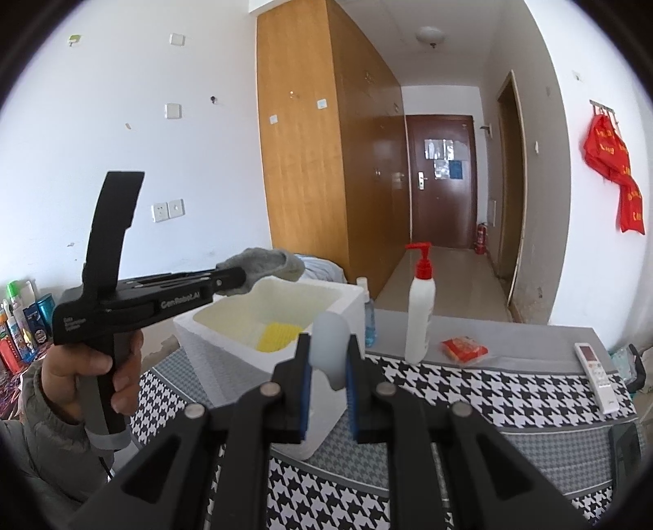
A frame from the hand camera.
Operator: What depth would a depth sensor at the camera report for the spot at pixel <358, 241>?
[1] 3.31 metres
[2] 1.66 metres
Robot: [2]
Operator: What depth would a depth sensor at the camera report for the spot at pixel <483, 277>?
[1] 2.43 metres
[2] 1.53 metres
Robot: [1]
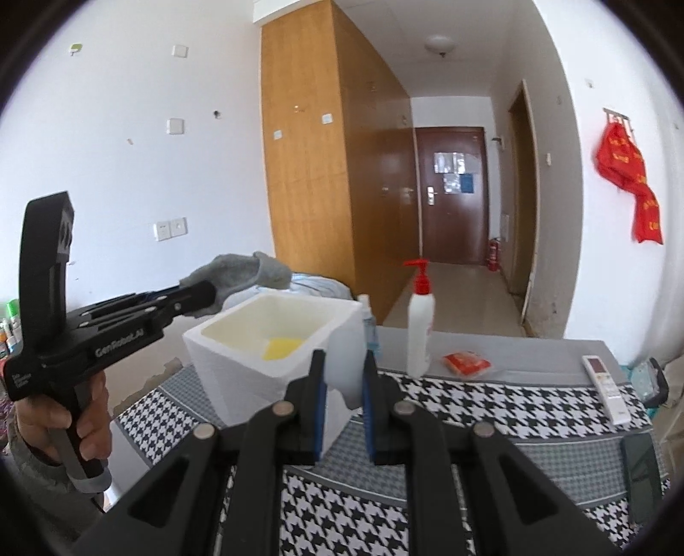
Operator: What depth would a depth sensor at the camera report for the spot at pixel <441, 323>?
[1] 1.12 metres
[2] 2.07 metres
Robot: [2]
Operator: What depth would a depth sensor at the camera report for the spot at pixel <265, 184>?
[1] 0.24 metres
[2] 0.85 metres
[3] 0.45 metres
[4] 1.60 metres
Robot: [4]
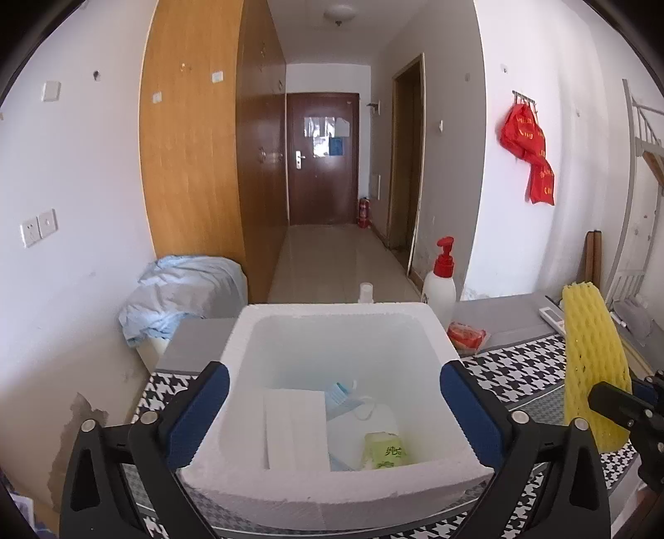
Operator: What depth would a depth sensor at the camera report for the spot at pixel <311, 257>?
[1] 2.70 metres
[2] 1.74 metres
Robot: [1]
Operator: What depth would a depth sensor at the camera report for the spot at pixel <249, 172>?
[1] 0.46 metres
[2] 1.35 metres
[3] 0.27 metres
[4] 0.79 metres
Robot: [2]
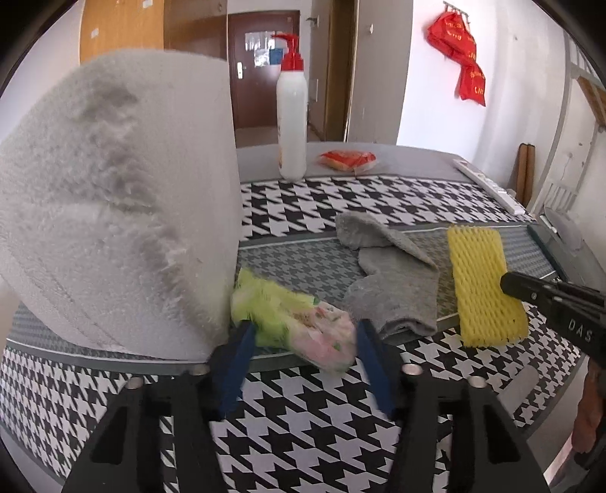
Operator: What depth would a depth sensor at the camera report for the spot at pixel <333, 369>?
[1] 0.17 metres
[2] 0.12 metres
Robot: [2]
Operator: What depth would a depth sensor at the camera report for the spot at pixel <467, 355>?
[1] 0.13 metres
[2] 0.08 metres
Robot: [1]
